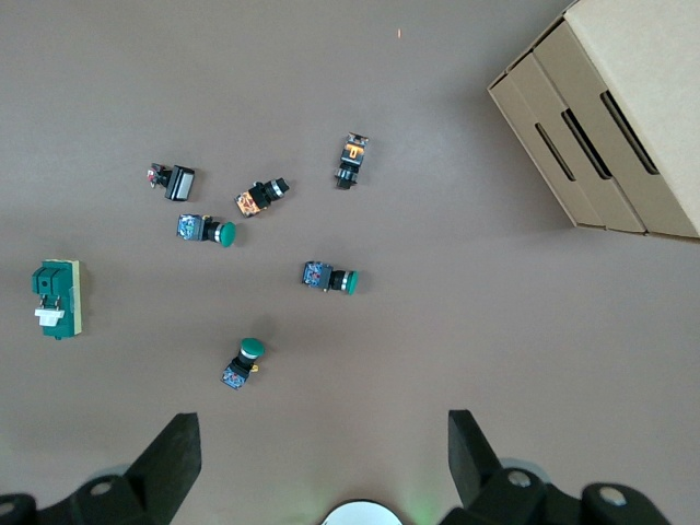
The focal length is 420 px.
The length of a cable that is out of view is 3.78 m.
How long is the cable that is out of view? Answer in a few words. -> 3.78 m
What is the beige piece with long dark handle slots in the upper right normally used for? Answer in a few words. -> Storing things
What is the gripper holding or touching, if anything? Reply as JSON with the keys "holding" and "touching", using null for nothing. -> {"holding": null, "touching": null}
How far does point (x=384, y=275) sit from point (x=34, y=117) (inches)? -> It's about 23 in.
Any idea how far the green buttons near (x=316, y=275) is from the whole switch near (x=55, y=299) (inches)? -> 16 in
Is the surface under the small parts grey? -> Yes, the small parts are lying on a plain grey surface.
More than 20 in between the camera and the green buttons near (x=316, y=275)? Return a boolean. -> True
